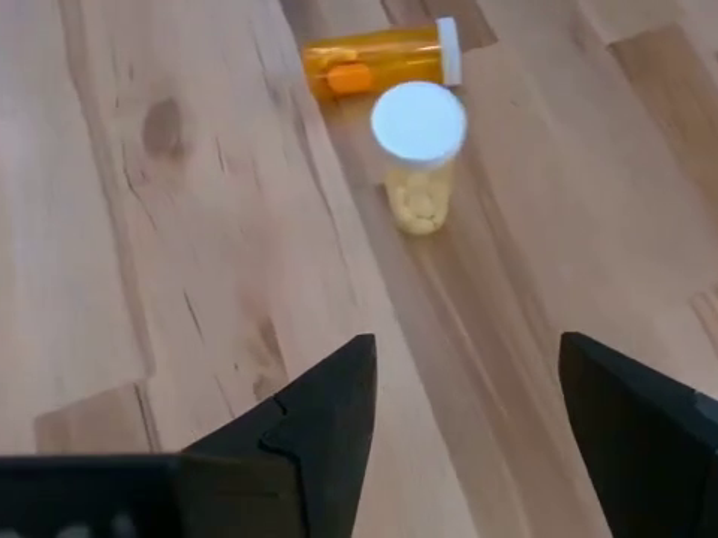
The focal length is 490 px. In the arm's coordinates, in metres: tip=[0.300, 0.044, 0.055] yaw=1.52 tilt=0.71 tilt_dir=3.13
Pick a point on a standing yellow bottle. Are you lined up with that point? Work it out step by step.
Standing yellow bottle: at (418, 177)
Where the gripper would land if it went straight down: (466, 385)
Gap right in the image ≈ -0.015 m
Gap up in the image ≈ 0.056 m
Image right, in the arm's axes = (cos(yaw), sin(yaw)) = (cos(1.52), sin(1.52)) = (0.051, 0.999)
Image up, in the arm's axes = (-sin(yaw), cos(yaw)) = (-0.999, 0.051)
Move = gap right * image right + gap up * image up = -0.015 * (0.051, 0.999) + 0.056 * (-0.999, 0.051) = (-0.057, -0.012) m
New position = tip + move = (0.300, 0.044) + (-0.057, -0.012) = (0.243, 0.032) m
Length of the move = sqrt((-0.057)^2 + (-0.012)^2) = 0.058 m
Lined up (within 0.02 m)? 0.058 >= 0.02, so no
